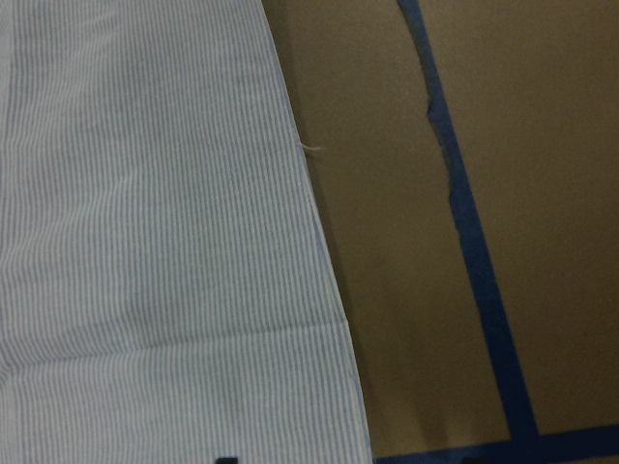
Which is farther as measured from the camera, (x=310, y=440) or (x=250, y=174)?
(x=250, y=174)

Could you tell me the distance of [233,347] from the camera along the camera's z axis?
0.19 metres

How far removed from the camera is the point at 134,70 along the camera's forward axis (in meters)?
0.24

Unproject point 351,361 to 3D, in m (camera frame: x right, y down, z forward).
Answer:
(0.017, 0.053, 0.182)

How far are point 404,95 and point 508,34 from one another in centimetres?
5.3

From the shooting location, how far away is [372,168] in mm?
201

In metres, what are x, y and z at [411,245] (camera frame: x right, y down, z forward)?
(0.043, 0.006, 0.189)

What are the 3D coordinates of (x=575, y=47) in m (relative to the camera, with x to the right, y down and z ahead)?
(0.115, -0.079, 0.193)

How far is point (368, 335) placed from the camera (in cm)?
18.5

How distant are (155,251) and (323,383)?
0.320ft

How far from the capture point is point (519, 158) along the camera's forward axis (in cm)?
18.8

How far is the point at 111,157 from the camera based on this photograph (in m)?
0.23

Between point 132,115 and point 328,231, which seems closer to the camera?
point 328,231

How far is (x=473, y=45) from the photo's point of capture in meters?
0.20

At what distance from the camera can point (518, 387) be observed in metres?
0.17

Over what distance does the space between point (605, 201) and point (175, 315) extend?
0.612 feet

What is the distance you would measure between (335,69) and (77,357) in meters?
0.18

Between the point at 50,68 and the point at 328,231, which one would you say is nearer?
the point at 328,231

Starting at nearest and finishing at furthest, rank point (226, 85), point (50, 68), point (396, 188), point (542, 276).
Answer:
point (542, 276) < point (396, 188) < point (226, 85) < point (50, 68)

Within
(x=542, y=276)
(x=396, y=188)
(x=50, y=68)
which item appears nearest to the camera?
(x=542, y=276)

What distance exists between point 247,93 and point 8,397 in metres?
0.18

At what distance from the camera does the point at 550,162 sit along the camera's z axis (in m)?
0.18
